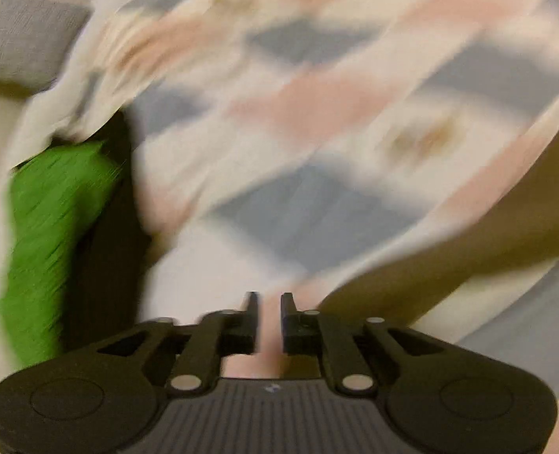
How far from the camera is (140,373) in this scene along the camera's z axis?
60mm

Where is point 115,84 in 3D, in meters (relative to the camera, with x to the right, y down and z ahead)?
(-0.308, -0.271, 0.437)

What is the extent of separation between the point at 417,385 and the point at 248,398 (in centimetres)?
4.0

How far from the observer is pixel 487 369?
0.182ft

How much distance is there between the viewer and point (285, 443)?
0.044 m

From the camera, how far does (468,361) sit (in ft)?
0.199

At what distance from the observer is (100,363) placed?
0.061 metres

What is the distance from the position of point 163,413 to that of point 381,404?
0.159ft

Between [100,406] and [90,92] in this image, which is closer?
[100,406]

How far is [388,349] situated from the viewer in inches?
2.94

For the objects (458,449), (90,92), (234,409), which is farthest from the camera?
(90,92)

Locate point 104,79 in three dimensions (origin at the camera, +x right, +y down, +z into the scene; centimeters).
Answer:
(-34.0, -29.1, 44.1)

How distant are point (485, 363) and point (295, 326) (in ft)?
0.222

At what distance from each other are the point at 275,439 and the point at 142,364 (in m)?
0.041

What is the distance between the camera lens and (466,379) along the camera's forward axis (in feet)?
0.175

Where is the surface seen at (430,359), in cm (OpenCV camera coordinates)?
(4.1, 3.6, 6.5)

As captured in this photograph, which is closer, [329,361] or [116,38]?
[329,361]

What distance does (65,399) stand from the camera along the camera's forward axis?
1.70 inches

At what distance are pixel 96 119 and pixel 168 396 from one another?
0.538m

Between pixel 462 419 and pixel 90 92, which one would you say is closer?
pixel 462 419

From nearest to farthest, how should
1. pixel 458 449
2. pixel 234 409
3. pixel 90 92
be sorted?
pixel 458 449 < pixel 234 409 < pixel 90 92

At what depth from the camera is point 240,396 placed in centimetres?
5.8

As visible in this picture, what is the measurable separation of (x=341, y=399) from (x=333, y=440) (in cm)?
1.3
